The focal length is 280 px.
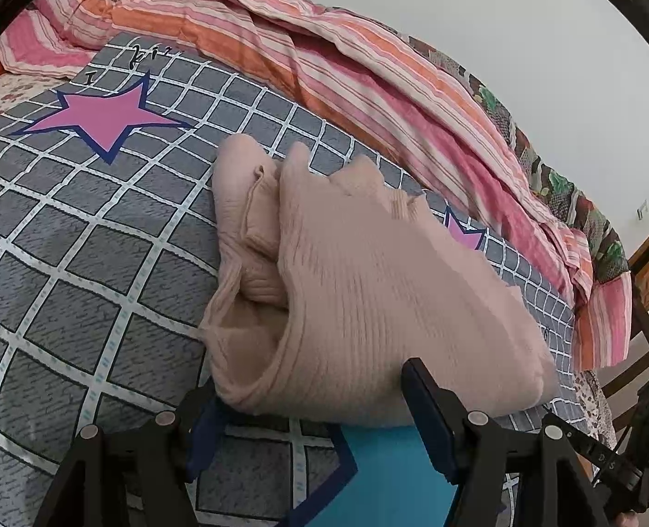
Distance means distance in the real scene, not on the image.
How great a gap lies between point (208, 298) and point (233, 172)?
0.284 feet

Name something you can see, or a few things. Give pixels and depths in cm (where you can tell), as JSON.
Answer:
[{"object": "blue star", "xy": [372, 489], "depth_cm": 9.4}, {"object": "grey checked cover", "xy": [63, 264]}, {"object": "folded pink ribbed sweater", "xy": [363, 301], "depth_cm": 12.3}, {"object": "rumpled pink-and-orange striped blanket", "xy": [372, 89], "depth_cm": 32.3}]

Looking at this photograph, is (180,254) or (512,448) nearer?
(512,448)

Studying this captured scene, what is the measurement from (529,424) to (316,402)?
268 millimetres

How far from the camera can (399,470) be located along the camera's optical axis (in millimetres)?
108

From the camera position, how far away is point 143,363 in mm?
86

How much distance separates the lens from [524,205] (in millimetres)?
404

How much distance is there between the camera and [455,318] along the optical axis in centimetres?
15.8

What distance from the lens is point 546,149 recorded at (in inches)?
20.25

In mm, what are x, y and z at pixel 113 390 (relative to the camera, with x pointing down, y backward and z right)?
(43, -72, -75)

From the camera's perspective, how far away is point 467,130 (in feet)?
1.13

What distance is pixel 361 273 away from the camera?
0.14 meters

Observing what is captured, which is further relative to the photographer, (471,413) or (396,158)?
(396,158)

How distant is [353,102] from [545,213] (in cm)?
42.3

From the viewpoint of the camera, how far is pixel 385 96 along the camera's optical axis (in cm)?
32.7

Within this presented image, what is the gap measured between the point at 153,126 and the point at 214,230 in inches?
5.78

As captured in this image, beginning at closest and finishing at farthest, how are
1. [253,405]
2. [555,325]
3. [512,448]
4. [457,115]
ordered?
[512,448]
[253,405]
[457,115]
[555,325]

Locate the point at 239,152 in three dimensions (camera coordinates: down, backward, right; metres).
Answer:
(-0.079, -0.182, -0.058)
